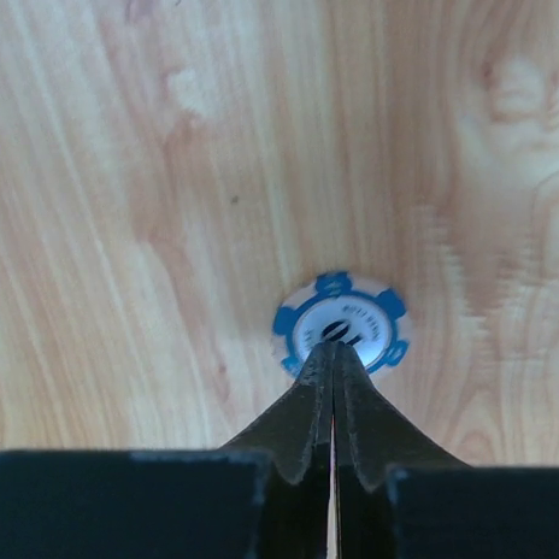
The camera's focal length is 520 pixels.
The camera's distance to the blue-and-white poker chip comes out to 6 in.
